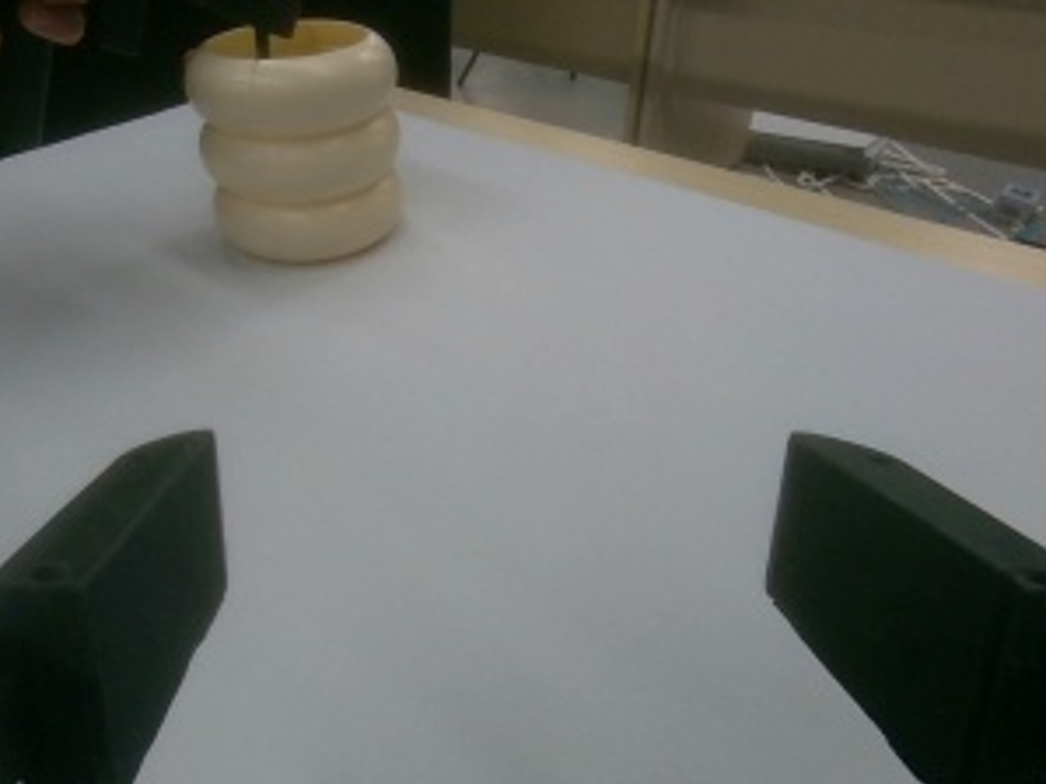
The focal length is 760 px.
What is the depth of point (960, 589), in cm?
7.3
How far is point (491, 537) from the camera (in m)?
0.247
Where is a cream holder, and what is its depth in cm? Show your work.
Pixel: (299, 134)
Edge pixels: (200, 147), (396, 136)
Size in pixels = sqrt((396 - 200)**2 + (147 - 136)**2) = 196 px
Actual size ~ 9.7 cm
Depth = focal length * actual size / size in pixels = 760 * 9.7 / 196 = 37.6 cm
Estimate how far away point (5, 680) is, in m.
0.064
